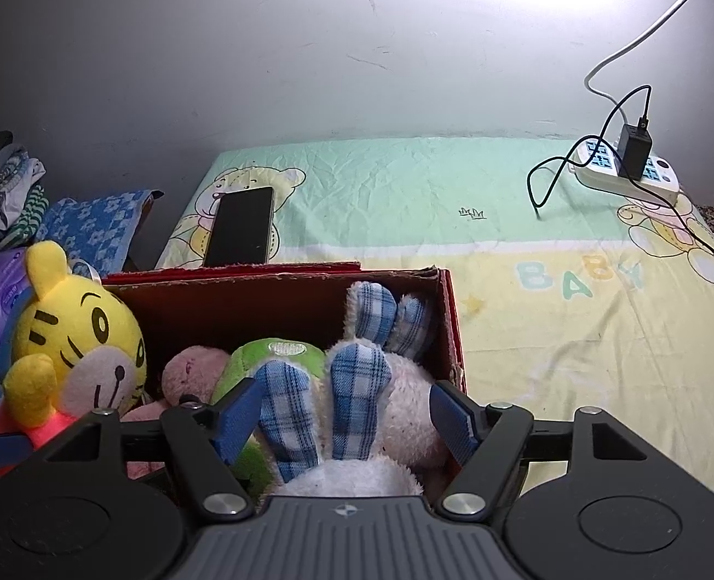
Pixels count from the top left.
| viewer distance to the spot at pixel (x=9, y=204) | 18.1 inches |
| estimated depth of the spot at pixel (x=448, y=85) | 21.5 inches |
| 3D distance between the spot at pixel (x=97, y=205) and the spot at pixel (x=9, y=204) | 6.5 inches |
